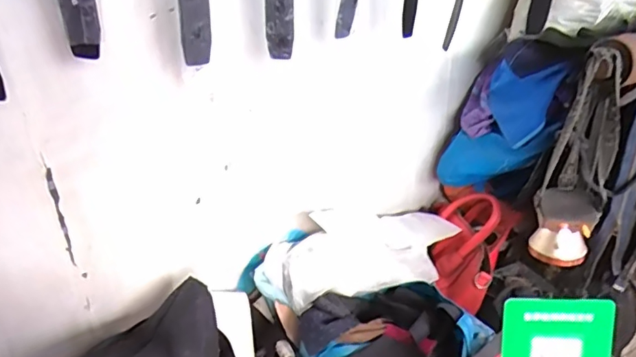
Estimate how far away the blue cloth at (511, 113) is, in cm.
88.0
